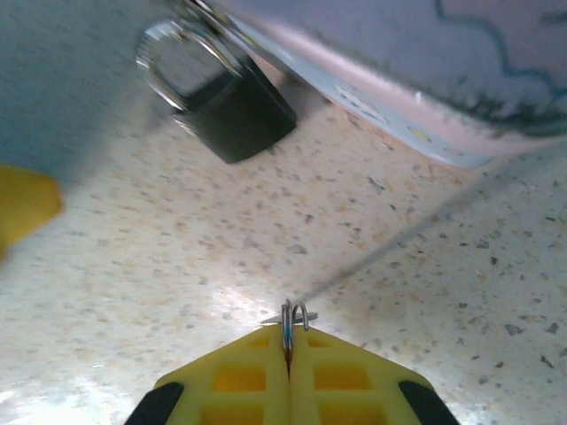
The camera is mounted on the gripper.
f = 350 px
Question: camera to the padlock near (236, 112) distance pls
A. 67.0 cm B. 36.5 cm C. 10.8 cm D. 19.9 cm
Answer: C

Question: More than 7 cm wide: is that true of the padlock near (236, 112)?
A. Yes B. No
Answer: B

Question: how long is the padlock near (236, 112) actually, not in the image
A. 10.4 cm B. 4.8 cm
Answer: B

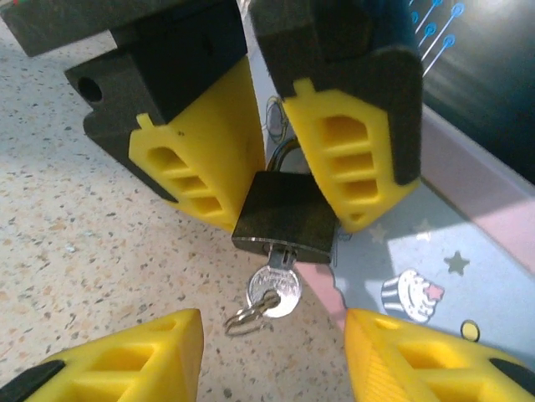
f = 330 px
Question: camera to the small dark padlock near (287, 213) distance pls
A. 14.7 cm B. 10.2 cm C. 7.1 cm
Answer: B

Question: More than 5.2 cm wide: is that true of the small dark padlock near (287, 213)?
A. Yes B. No
Answer: B

